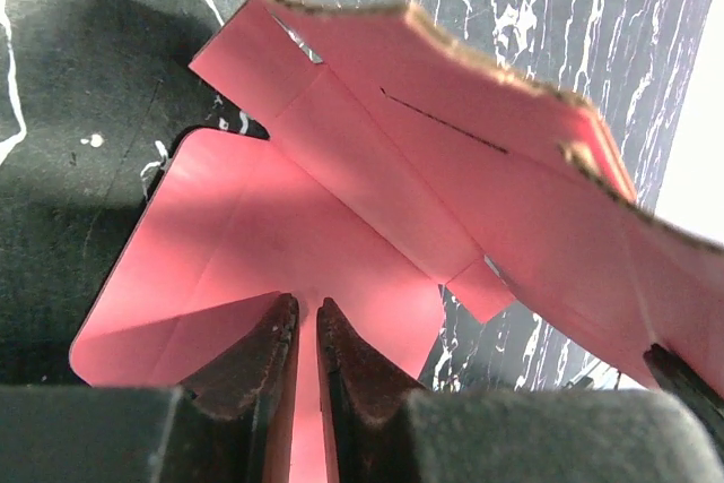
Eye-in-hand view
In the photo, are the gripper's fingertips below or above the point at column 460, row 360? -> In the photo, the gripper's fingertips are above the point at column 460, row 360.
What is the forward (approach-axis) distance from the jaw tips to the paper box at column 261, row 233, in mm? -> That'd be 7 mm.
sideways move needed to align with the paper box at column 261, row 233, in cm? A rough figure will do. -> Looks like 1 cm left.
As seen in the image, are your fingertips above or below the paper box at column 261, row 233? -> The fingertips appear below the paper box at column 261, row 233 in the image.
